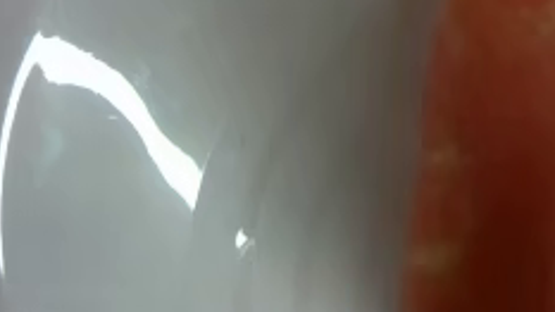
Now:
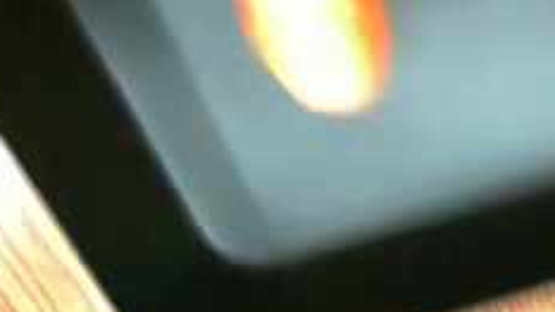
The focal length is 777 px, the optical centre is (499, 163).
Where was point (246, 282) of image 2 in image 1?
out of view
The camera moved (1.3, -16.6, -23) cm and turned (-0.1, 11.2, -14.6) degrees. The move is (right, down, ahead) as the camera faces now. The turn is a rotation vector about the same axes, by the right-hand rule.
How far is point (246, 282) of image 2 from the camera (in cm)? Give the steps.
Same point in image 1: out of view, so can't triangulate
Estimated depth ≈ 23.1 cm
